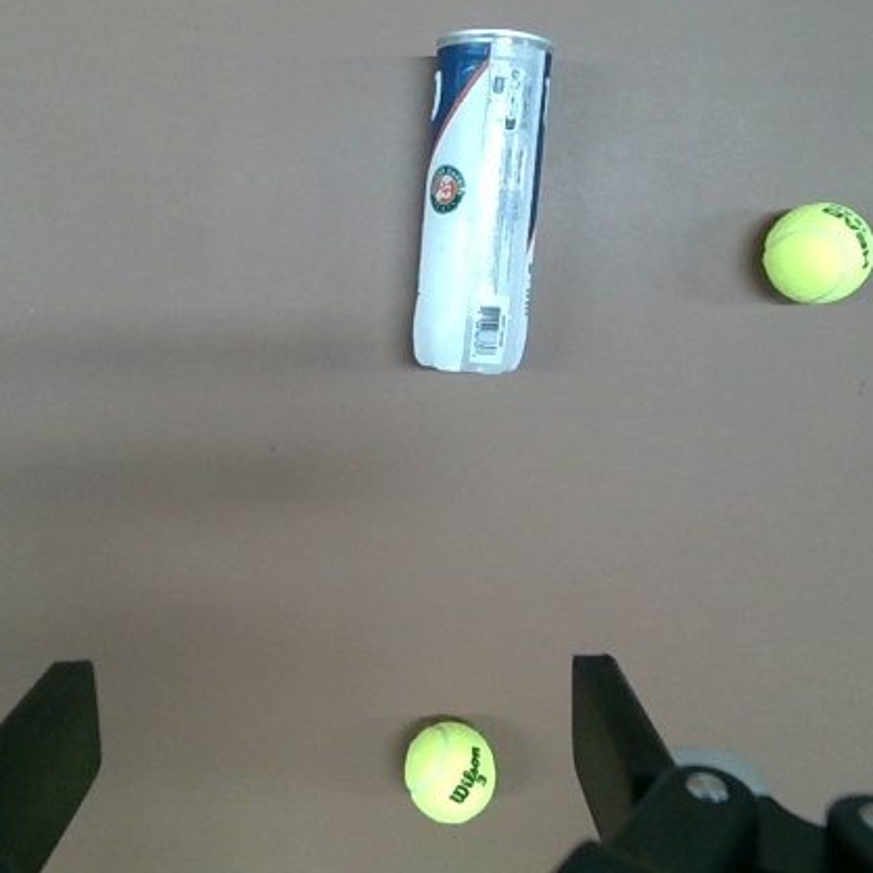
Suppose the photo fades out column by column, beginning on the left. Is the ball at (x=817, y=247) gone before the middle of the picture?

no

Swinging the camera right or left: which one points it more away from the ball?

left

